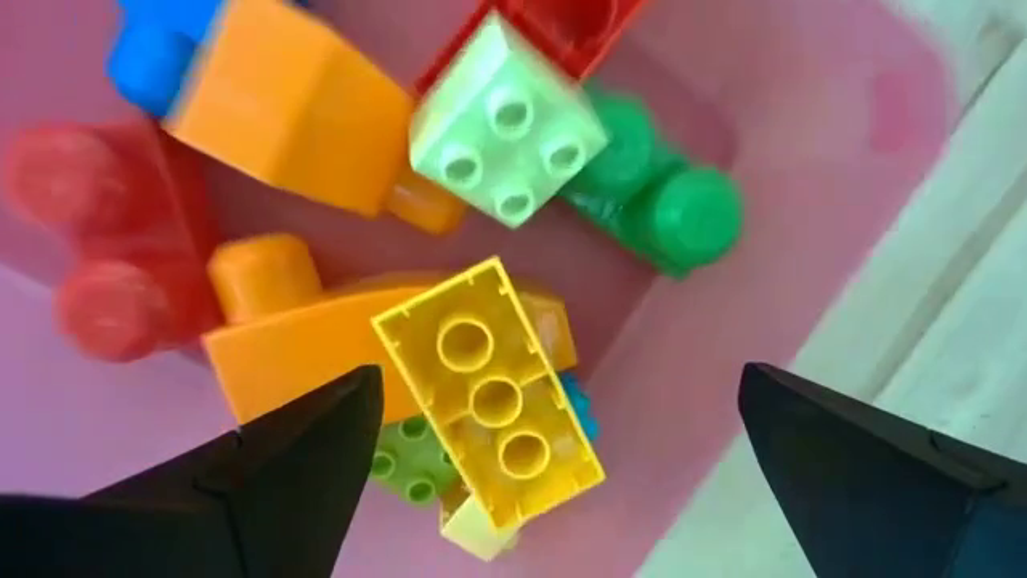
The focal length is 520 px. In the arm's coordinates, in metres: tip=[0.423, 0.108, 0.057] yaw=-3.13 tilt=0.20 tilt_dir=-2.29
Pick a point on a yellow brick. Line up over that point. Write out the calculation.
Yellow brick: at (490, 394)
Spot straight below the gripper: (551, 359)
Gap right in the image ≈ -0.014 m
Gap up in the image ≈ -0.010 m
Image right, in the arm's axes = (cos(yaw), sin(yaw)) = (cos(-3.13), sin(-3.13)) = (-1.000, -0.012)
Image up, in the arm's axes = (-sin(yaw), cos(yaw)) = (0.012, -1.000)
Move = gap right × image right + gap up × image up = -0.014 × (-1.000, -0.012) + (-0.010) × (0.012, -1.000) = (0.014, 0.010) m
Goal = tip + move = (0.423, 0.108) + (0.014, 0.010) = (0.437, 0.118) m
Length of the move = √(0.014² + 0.010²) = 0.017 m
Lined up before the move (within 0.02 m)? 0.017 < 0.02, so yes
